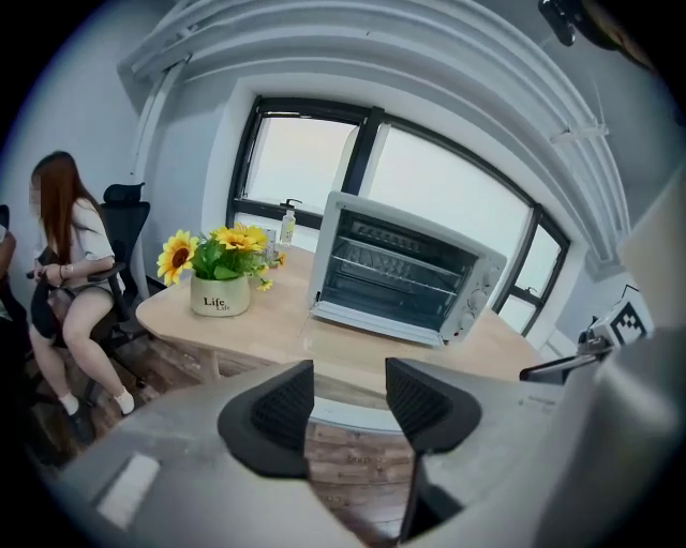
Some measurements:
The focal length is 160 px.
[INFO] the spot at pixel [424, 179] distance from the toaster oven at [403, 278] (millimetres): 1061
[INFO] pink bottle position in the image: Can't see any pink bottle.
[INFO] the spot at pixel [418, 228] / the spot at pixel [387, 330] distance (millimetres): 227
